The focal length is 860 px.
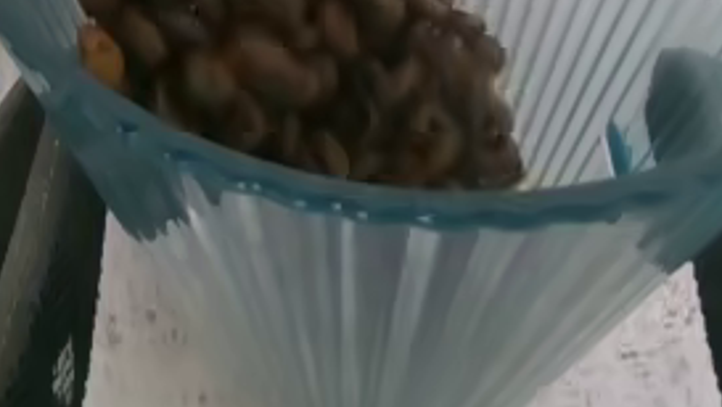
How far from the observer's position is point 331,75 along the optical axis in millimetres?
118

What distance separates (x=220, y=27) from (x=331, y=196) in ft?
0.183

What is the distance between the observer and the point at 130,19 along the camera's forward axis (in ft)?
0.345

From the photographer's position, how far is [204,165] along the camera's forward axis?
6.4 centimetres

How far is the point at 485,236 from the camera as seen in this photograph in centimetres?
6.5

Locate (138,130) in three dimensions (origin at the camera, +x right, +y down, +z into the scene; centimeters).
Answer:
(-1.7, -0.6, 6.6)

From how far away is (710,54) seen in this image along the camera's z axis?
0.376 ft

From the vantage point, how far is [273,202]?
0.064 m

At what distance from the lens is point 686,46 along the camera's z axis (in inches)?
4.71

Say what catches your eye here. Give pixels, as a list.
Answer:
- cup (458, 22)

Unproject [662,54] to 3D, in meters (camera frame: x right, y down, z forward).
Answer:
(0.043, -0.022, 0.124)

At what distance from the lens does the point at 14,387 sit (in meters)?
0.077

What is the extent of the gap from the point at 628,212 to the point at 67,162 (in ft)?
0.199
